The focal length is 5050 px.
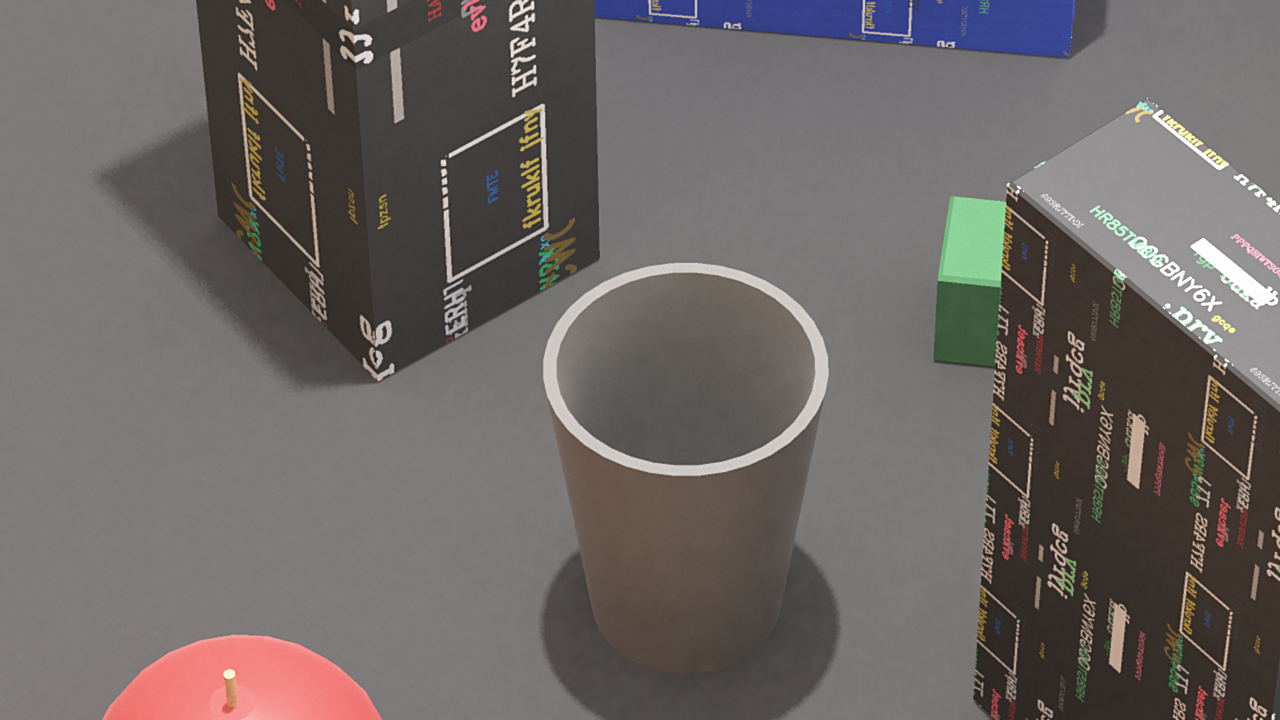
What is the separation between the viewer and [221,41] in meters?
1.246

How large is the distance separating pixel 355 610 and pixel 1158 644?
0.212 meters

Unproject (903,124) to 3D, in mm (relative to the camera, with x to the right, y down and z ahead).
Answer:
(69, -62, 1326)

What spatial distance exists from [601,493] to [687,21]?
0.232 metres

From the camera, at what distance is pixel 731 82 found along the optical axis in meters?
1.337

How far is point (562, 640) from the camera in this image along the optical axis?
121.1 centimetres

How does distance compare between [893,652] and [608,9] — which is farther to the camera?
[608,9]

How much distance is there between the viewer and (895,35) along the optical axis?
52.88 inches

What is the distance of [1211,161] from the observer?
1.069 metres

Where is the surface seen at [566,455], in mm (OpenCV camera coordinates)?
(-17, 22, 1158)

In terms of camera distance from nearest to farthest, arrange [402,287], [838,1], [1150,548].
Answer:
[1150,548], [402,287], [838,1]

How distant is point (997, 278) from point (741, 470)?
0.441 ft

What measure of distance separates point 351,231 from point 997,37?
0.203 meters

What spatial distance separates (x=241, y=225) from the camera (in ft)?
4.245

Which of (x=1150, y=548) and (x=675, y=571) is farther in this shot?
(x=675, y=571)

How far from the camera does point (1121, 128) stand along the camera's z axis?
1.076m

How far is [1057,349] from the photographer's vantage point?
3.554 feet
